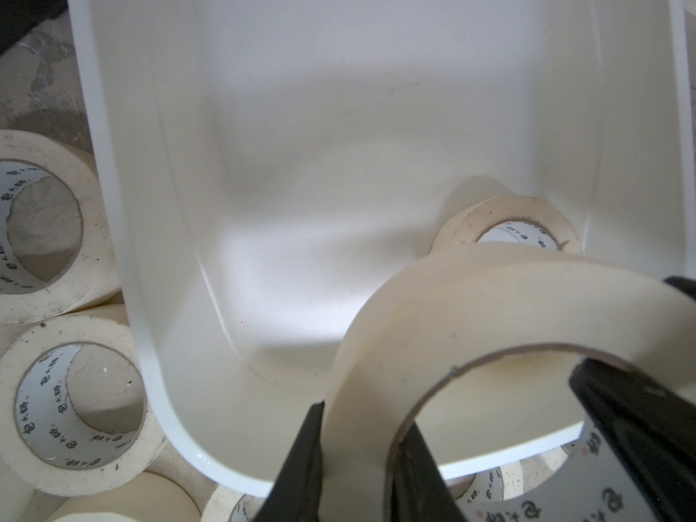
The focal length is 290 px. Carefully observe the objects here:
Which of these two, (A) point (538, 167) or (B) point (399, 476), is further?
(A) point (538, 167)

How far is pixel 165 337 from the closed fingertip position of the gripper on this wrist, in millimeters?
118

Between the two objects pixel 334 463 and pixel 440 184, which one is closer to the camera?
pixel 334 463

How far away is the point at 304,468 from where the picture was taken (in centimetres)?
6.9

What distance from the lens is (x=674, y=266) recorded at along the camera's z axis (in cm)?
17.5

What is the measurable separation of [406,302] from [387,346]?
1.0cm

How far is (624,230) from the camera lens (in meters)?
0.201

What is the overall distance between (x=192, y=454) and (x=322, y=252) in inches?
5.67

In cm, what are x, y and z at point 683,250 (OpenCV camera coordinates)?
(20.7, -0.6, 17.0)

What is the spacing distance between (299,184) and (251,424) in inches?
6.41

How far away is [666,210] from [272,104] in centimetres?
28.3

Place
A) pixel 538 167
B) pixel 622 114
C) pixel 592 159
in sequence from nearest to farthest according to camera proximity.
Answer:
pixel 622 114 → pixel 592 159 → pixel 538 167

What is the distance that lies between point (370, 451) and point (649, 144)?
0.249 metres

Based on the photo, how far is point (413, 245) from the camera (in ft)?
0.808

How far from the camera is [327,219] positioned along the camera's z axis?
0.791ft

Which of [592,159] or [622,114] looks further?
[592,159]

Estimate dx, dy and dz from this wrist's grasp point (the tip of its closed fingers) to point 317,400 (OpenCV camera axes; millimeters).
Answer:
(-27, 49, 126)

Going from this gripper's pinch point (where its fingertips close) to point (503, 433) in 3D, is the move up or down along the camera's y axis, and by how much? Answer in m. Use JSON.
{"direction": "down", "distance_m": 0.049}

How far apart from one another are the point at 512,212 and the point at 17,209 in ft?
1.216

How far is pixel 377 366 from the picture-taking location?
0.223 feet

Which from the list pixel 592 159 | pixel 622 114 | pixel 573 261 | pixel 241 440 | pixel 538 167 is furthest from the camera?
pixel 538 167

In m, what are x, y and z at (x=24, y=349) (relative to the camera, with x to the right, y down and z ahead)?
(-0.208, 0.053, 0.199)

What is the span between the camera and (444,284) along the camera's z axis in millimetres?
66

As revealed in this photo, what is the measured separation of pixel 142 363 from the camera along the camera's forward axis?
0.150 m

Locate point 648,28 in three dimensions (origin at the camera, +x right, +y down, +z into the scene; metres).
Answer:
(0.190, -0.137, 0.173)

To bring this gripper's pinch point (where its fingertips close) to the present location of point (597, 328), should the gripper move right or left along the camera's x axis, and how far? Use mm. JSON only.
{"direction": "right", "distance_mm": 52}

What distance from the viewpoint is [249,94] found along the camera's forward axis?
0.234 m
